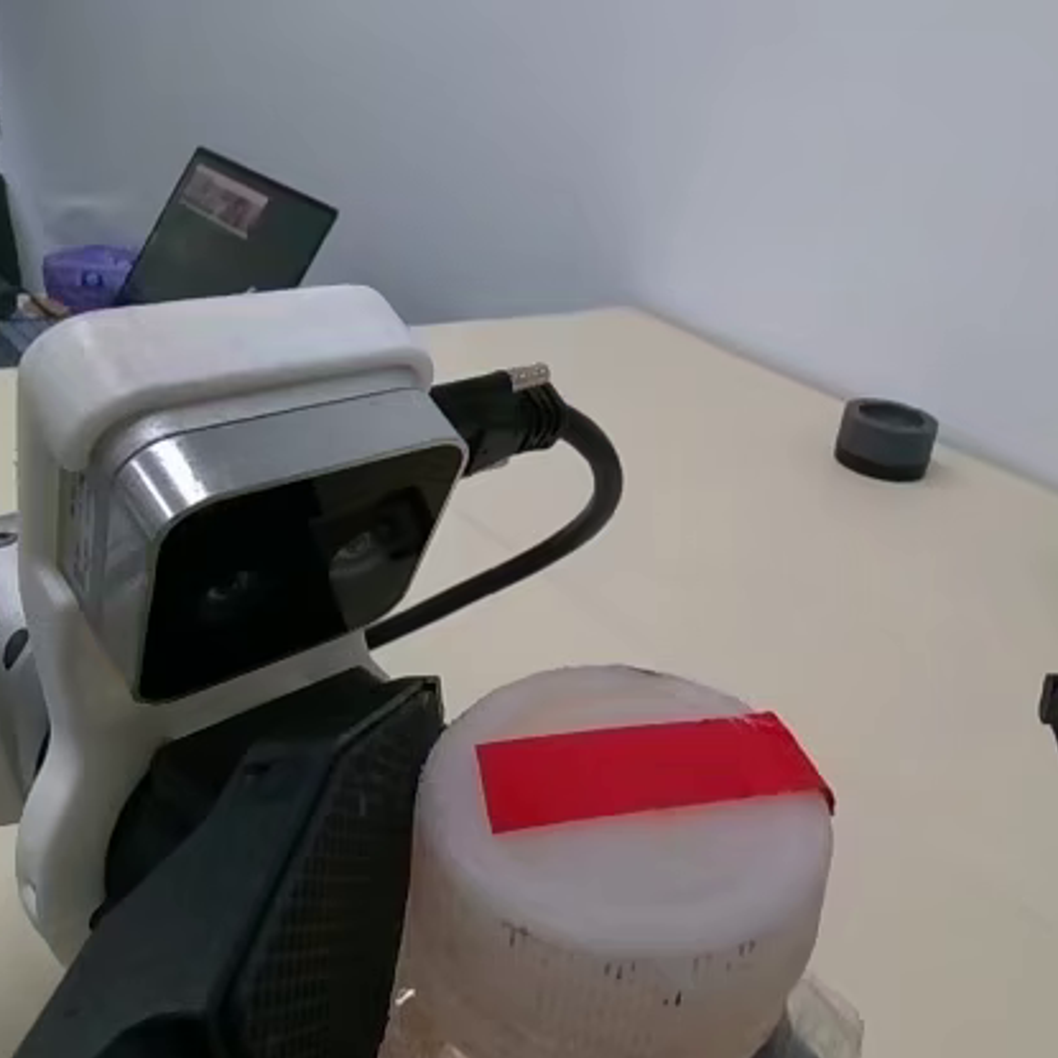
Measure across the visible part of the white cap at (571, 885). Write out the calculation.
True size ≈ 3.8 cm
Endpoints: (415, 874), (819, 904)
Size in the image = √((819 - 415)² + (904 - 874)²) = 405 px
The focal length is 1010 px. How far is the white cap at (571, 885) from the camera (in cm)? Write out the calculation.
Distance from the camera = focal length · true size / size in the image = 1010 · 3.8 / 405 = 9.5 cm
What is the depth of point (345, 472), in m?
0.123
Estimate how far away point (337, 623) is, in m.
0.151
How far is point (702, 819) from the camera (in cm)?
9.7
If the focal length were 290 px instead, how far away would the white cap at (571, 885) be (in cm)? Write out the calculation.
Distance from the camera = focal length · true size / size in the image = 290 · 3.8 / 405 = 2.7 cm
